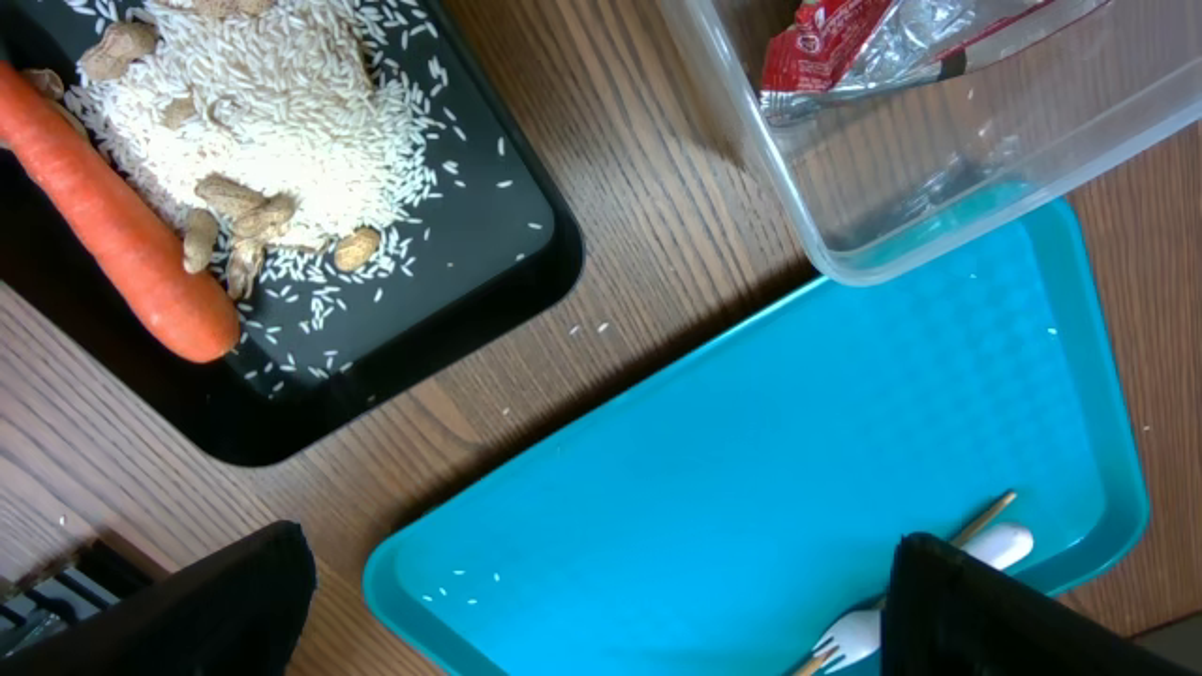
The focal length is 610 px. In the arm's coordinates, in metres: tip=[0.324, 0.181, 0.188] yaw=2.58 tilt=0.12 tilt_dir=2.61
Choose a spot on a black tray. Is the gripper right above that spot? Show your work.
Black tray: at (470, 282)
Going straight down, the gripper lands at: (547, 223)
Gap right in the picture ≈ -0.036 m
Gap up in the picture ≈ -0.026 m
Picture right, in the arm's axes = (cos(yaw), sin(yaw)) = (cos(2.58), sin(2.58)) = (-0.846, 0.533)
Picture up, in the arm's axes = (-sin(yaw), cos(yaw)) = (-0.533, -0.846)
Move = gap right × picture right + gap up × picture up = -0.036 × (-0.846, 0.533) + (-0.026) × (-0.533, -0.846) = (0.044, 0.003) m
Target = tip + move = (0.324, 0.181) + (0.044, 0.003) = (0.368, 0.184) m
Distance to move = √(0.044² + 0.003²) = 0.044 m
Lined up (within 0.02 m)? 0.044 ≥ 0.02, so no
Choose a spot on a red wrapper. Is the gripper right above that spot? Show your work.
Red wrapper: at (825, 46)
Going straight down, the gripper lands at: (547, 223)
Gap right in the picture ≈ 0.095 m
Gap up in the picture ≈ 0.072 m
Picture right, in the arm's axes = (cos(yaw), sin(yaw)) = (cos(2.58), sin(2.58)) = (-0.846, 0.533)
Picture up, in the arm's axes = (-sin(yaw), cos(yaw)) = (-0.533, -0.846)
Move = gap right × picture right + gap up × picture up = 0.095 × (-0.846, 0.533) + 0.072 × (-0.533, -0.846) = (-0.119, -0.010) m
Target = tip + move = (0.324, 0.181) + (-0.119, -0.010) = (0.205, 0.171) m
Distance to move = √((-0.119)² + (-0.010)²) = 0.119 m
Lined up (within 0.02 m)? 0.119 ≥ 0.02, so no
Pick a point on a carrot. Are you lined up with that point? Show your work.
Carrot: at (113, 207)
Going straight down, the gripper lands at: (547, 223)
Gap right in the picture ≈ -0.163 m
Gap up in the picture ≈ 0.017 m
Picture right, in the arm's axes = (cos(yaw), sin(yaw)) = (cos(2.58), sin(2.58)) = (-0.846, 0.533)
Picture up, in the arm's axes = (-sin(yaw), cos(yaw)) = (-0.533, -0.846)
Move = gap right × picture right + gap up × picture up = -0.163 × (-0.846, 0.533) + 0.017 × (-0.533, -0.846) = (0.129, -0.101) m
Target = tip + move = (0.324, 0.181) + (0.129, -0.101) = (0.453, 0.080) m
Distance to move = √(0.129² + (-0.101)²) = 0.164 m
Lined up (within 0.02 m)? 0.164 ≥ 0.02, so no
